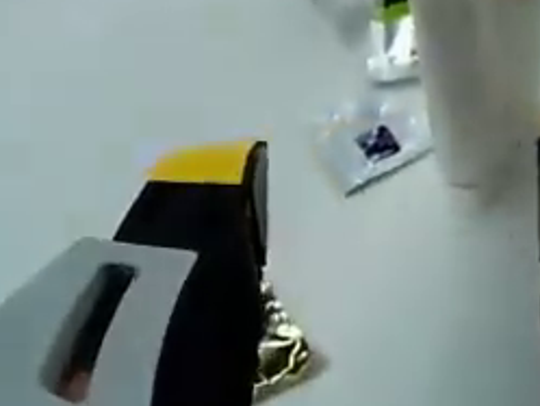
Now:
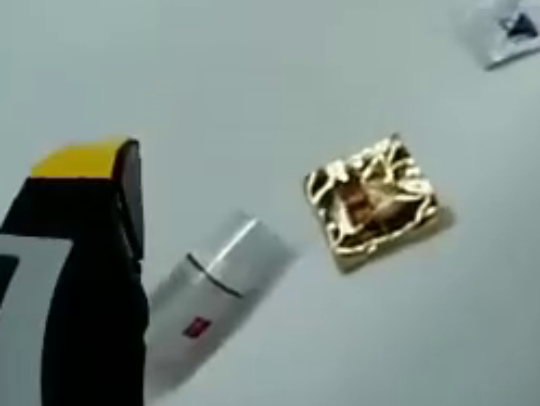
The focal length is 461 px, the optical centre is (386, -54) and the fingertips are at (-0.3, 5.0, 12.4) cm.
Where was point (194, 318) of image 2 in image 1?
out of view
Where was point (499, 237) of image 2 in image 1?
[376, 376]
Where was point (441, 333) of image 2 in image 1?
out of view
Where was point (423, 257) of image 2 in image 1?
[303, 402]
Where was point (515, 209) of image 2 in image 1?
[390, 348]
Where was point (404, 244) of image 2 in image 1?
[280, 390]
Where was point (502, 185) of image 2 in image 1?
[375, 323]
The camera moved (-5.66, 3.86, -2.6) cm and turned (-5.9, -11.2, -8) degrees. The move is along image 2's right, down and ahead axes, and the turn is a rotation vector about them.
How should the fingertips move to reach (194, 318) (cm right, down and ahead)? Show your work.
Match in image 1: out of view, so can't triangulate
Depth: about 15.2 cm
Right of the camera: about -9.3 cm
Down from the camera: about 17.8 cm
From the fingertips = (right, down, depth) - fingertips = (-9.3, 17.8, 15.2) - (-0.3, 5.0, 12.4) = (-9.0, 12.8, 2.8) cm
Would the fingertips close on that exact spot? no
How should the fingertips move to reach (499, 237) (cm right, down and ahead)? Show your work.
Match in image 1: (376, 376)
Lens distortion: too large to triangulate
Depth: about 18.9 cm
Right of the camera: about 5.6 cm
Down from the camera: about 14.3 cm
From the fingertips = (right, down, depth) - fingertips = (5.6, 14.3, 18.9) - (-0.3, 5.0, 12.4) = (5.9, 9.3, 6.5) cm
Would the fingertips close on that exact spot? no
